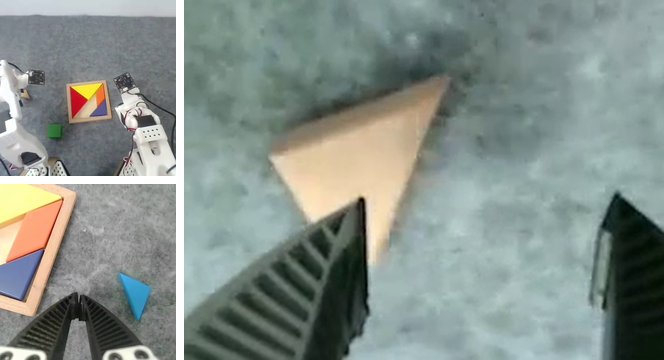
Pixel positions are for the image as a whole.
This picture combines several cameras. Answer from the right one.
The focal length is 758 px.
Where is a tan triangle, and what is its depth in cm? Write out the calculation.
Pixel: (359, 152)
Edge pixels: (297, 126), (413, 171)
Apparent span = sqrt((413 - 297)**2 + (171 - 126)**2) = 124 px
Actual span ~ 2.4 cm
Depth = focal length * actual span / apparent span = 758 * 2.4 / 124 = 14.7 cm
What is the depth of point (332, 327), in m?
0.102
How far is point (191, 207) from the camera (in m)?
0.158
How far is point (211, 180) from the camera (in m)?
0.155
